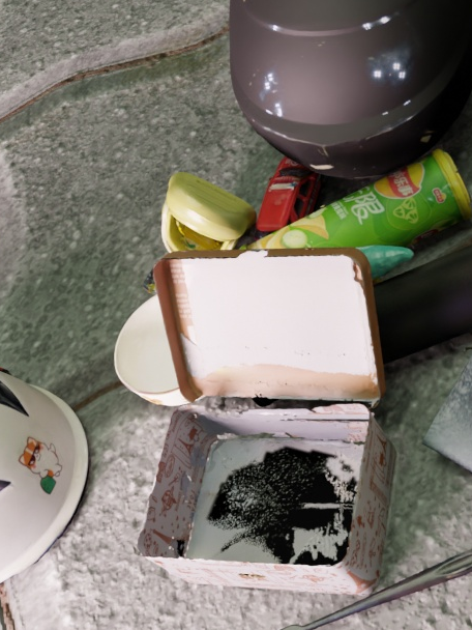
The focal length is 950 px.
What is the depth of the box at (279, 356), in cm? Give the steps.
Edges: (266, 250), (266, 588)
True size ≈ 26.5 cm
Apparent size = 588 - 250 = 338 px
Depth = focal length · true size / apparent size = 950 · 26.5 / 338 = 74.5 cm
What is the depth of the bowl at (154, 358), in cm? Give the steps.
Edges: (145, 301), (177, 406)
True size ≈ 10.0 cm
Apparent size = √((177 - 145)² + (406 - 301)²) = 110 px
Depth = focal length · true size / apparent size = 950 · 10.0 / 110 = 86.4 cm
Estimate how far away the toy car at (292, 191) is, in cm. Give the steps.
Edges: (290, 158), (263, 233)
True size ≈ 8.0 cm
Apparent size = √((290 - 263)² + (233 - 158)²) = 80 px
Depth = focal length · true size / apparent size = 950 · 8.0 / 80 = 95.0 cm
